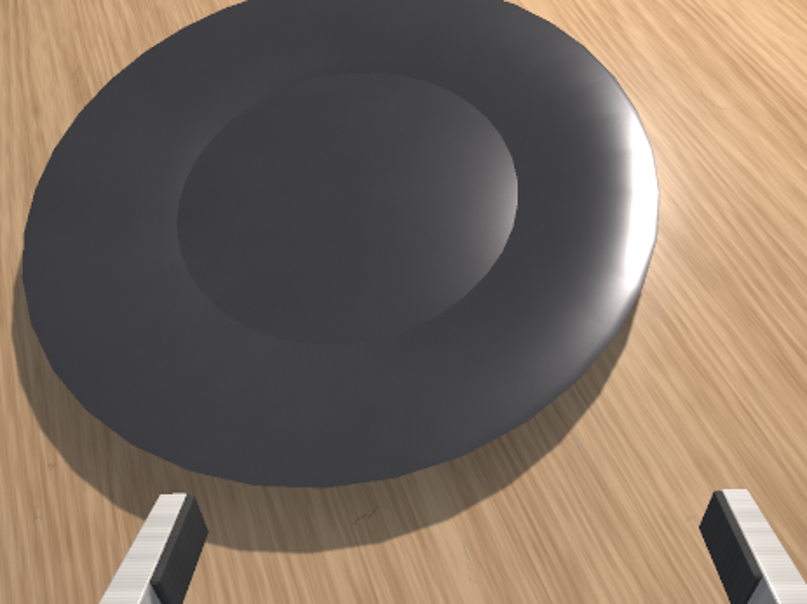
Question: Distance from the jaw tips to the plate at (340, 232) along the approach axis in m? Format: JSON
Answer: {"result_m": 0.117}

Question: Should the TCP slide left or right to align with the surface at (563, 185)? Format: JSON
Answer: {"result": "right"}

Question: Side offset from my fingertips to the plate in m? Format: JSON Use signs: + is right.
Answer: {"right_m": -0.039}

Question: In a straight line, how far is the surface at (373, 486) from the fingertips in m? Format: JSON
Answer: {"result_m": 0.062}

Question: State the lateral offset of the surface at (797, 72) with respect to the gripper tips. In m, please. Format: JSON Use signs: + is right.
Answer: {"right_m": 0.149}

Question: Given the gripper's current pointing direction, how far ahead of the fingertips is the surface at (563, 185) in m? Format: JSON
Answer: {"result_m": 0.124}

